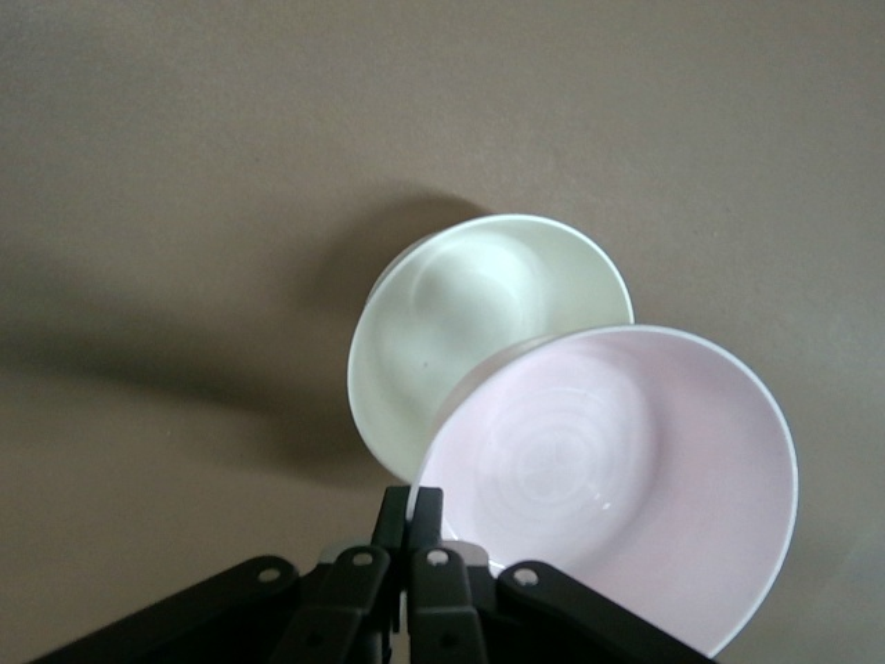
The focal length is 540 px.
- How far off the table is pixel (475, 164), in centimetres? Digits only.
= 0.0
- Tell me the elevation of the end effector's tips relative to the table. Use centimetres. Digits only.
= 9.2
